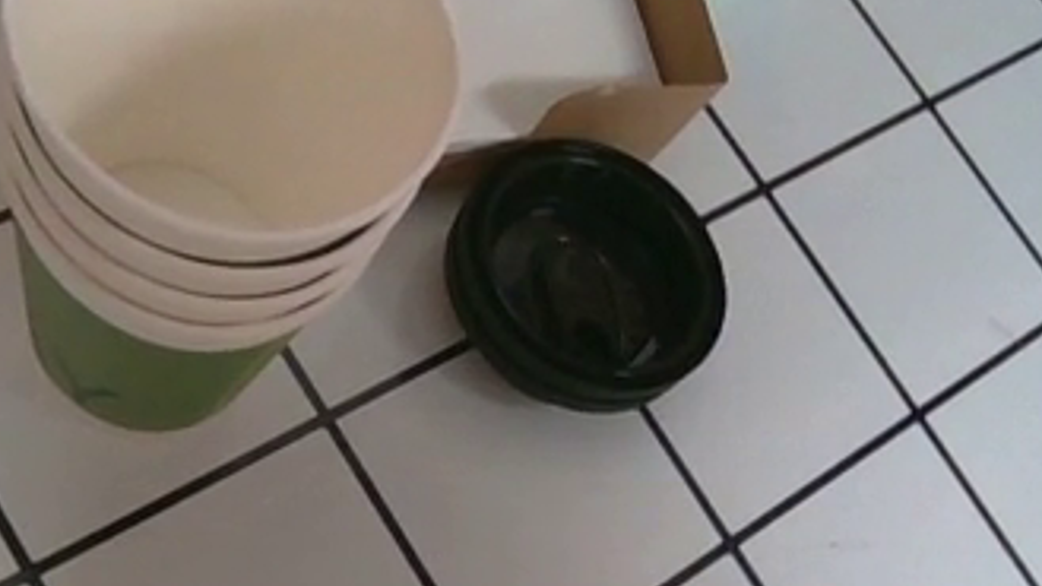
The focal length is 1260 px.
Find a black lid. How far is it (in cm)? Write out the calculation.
Pixel: (581, 264)
Endpoints: (485, 178), (682, 375)
Apparent size = √((682 - 485)² + (375 - 178)²) = 279 px
Real size ≈ 8.7 cm
Depth = focal length × real size / apparent size = 1260 × 8.7 / 279 = 39.3 cm
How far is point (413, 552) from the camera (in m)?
0.380
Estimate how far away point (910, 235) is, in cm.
48.2
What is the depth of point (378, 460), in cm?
38.6
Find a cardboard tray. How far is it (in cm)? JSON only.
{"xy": [638, 115], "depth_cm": 40.7}
